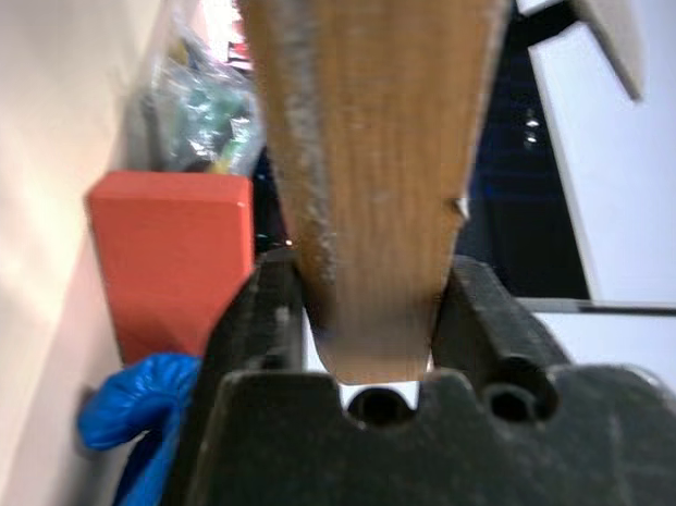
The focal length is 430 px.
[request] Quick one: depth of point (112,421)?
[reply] Approx. 24 centimeters
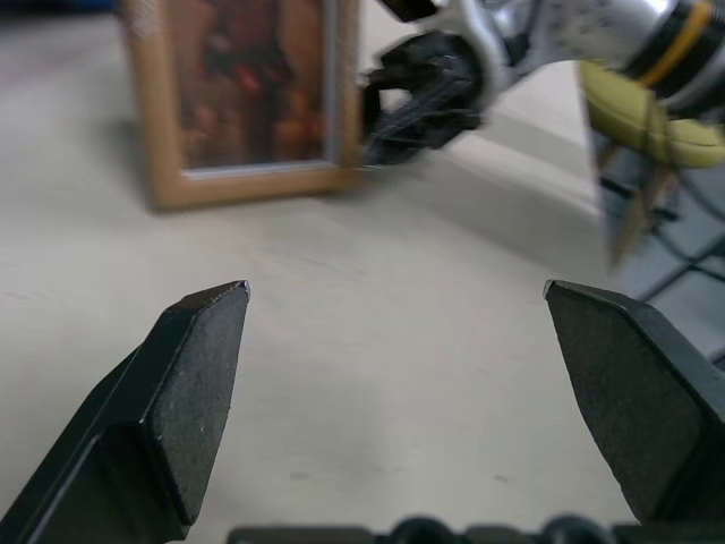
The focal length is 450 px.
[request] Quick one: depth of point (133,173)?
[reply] Approx. 24 centimeters
